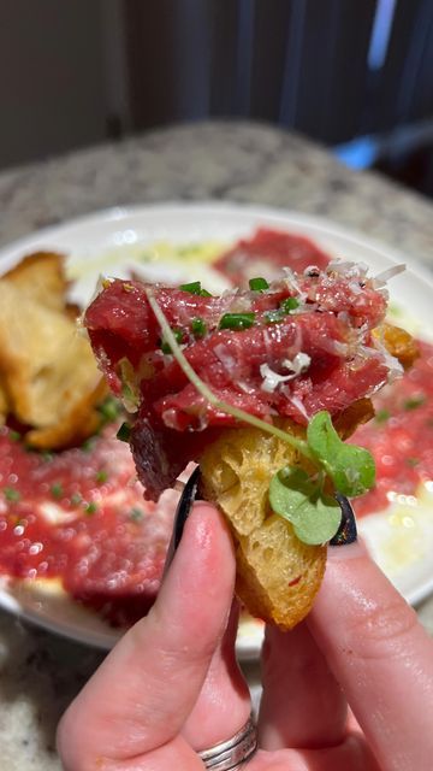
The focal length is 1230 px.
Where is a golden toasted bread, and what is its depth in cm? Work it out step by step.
Location: (260, 529)
Edges: (231, 430), (294, 625)
Apparent span = √((294 - 231)² + (625 - 430)²) = 205 px
Actual span ≈ 4.1 cm
Depth = focal length × actual span / apparent span = 1230 × 4.1 / 205 = 24.6 cm
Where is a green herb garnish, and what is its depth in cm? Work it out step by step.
Location: (296, 480)
Edges: (147, 294), (339, 508)
Apparent span = √((339 - 147)² + (508 - 294)²) = 288 px
Actual span ≈ 5.6 cm
Depth = focal length × actual span / apparent span = 1230 × 5.6 / 288 = 23.9 cm
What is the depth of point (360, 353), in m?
0.248
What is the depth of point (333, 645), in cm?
25.6
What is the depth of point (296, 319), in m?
0.242
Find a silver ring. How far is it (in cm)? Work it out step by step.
Location: (232, 749)
Edges: (205, 767), (256, 733)
Apparent span = √((256 - 205)² + (767 - 733)²) = 61 px
Actual span ≈ 1.4 cm
Depth = focal length × actual span / apparent span = 1230 × 1.4 / 61 = 28.2 cm
